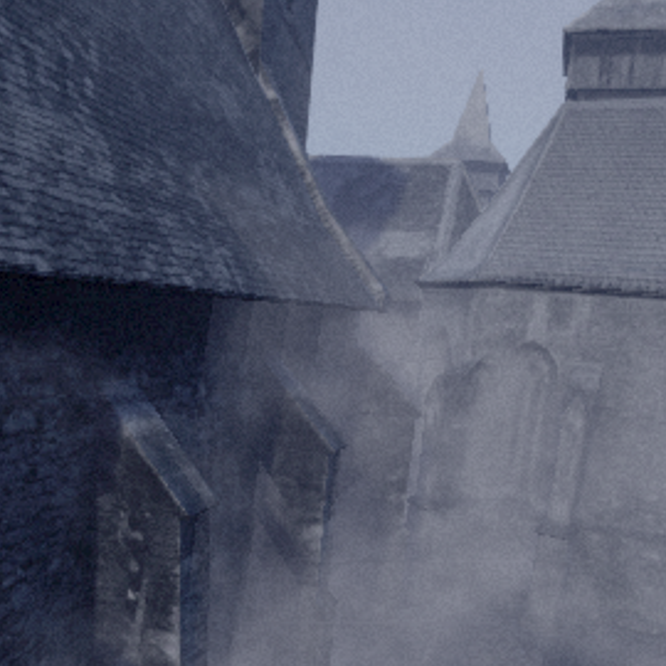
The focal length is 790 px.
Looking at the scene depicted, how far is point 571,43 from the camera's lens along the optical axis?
1050 inches

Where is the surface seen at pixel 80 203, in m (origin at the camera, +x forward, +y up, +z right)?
(7.49, 1.09, -2.28)

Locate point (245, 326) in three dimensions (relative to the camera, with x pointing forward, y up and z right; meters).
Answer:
(10.99, 0.00, -1.20)

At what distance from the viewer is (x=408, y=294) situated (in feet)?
79.9

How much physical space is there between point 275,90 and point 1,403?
1159 cm

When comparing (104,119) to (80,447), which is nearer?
(80,447)

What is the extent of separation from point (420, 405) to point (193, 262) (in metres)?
13.3

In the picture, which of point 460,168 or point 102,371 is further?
point 460,168

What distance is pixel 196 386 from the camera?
381 inches

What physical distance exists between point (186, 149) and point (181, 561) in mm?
5945

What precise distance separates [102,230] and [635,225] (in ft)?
47.4

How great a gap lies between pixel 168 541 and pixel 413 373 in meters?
14.7

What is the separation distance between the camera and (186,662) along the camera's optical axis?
7.54 metres

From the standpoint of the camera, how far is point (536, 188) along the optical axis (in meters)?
20.5

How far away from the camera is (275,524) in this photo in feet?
38.6

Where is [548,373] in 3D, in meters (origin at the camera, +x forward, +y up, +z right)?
(18.75, -1.08, 5.06)

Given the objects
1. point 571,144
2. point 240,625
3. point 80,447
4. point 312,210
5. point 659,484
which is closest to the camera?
point 80,447

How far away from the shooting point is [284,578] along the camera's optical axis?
11.7m

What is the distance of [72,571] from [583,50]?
2347 centimetres

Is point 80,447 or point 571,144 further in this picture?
point 571,144

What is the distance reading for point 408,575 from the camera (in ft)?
61.6

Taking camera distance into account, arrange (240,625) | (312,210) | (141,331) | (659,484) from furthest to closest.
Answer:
(659,484) > (312,210) > (240,625) > (141,331)

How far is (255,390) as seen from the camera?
11.5 metres
